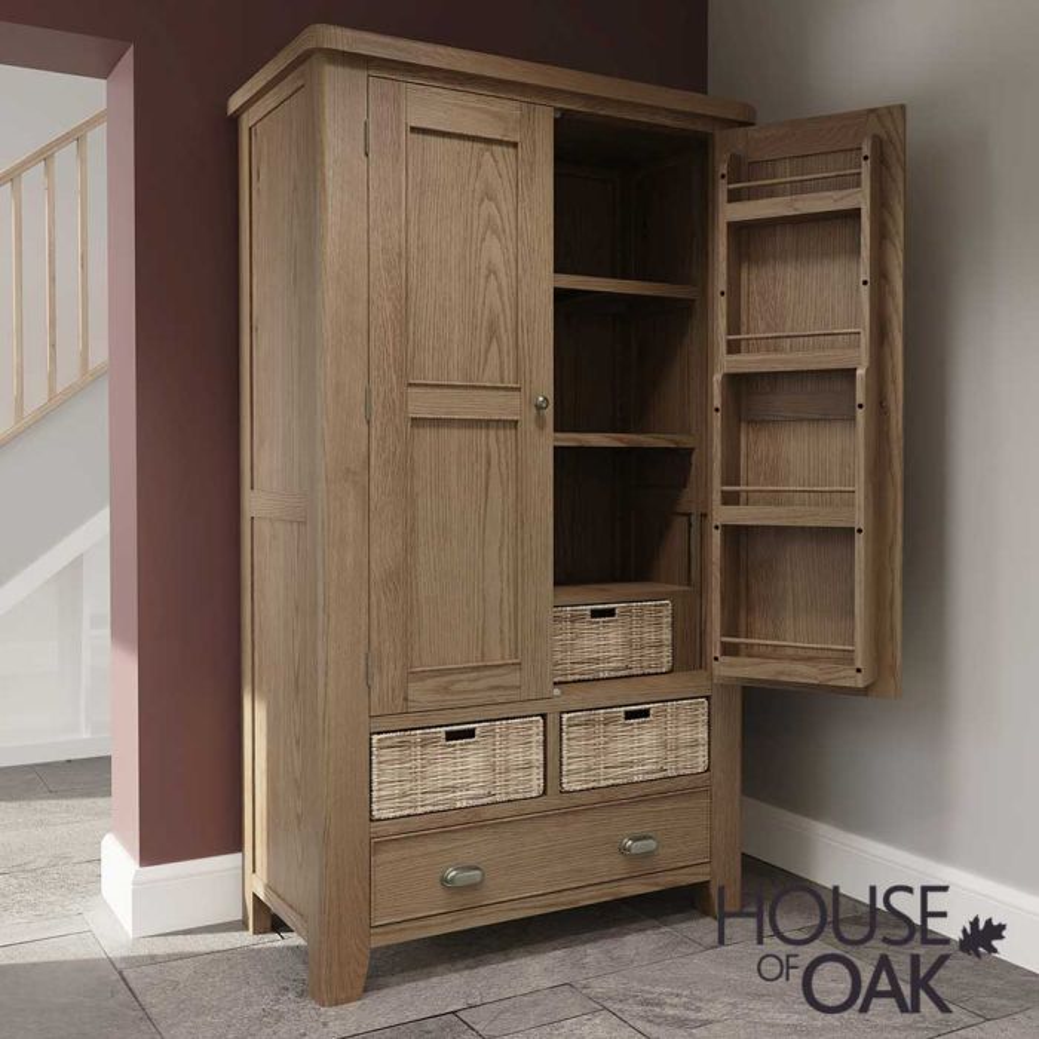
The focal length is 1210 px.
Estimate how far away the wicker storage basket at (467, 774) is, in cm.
272.1
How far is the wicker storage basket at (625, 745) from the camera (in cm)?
295.7
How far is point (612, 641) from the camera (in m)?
3.002
